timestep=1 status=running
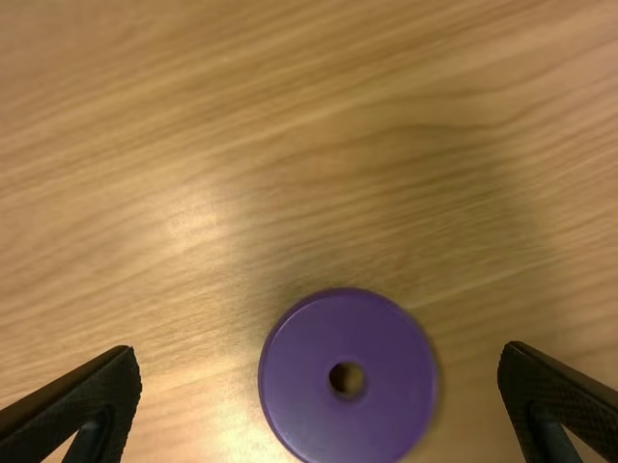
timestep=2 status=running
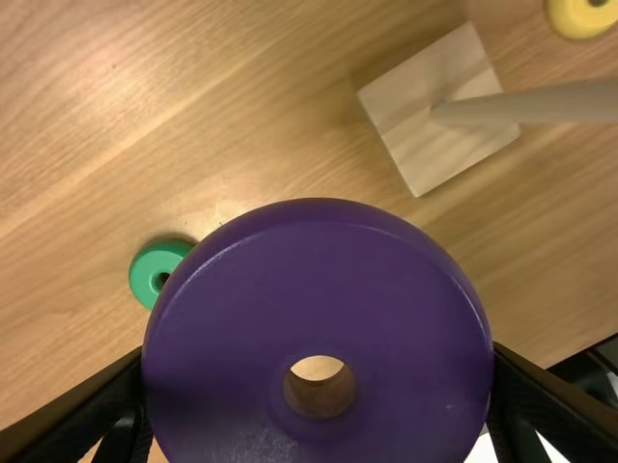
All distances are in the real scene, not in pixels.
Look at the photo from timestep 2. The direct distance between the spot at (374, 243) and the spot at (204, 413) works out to 4.9 cm.
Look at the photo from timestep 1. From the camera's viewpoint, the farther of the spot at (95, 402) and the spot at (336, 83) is the spot at (336, 83).
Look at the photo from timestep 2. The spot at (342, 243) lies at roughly 7.1 cm from the camera.
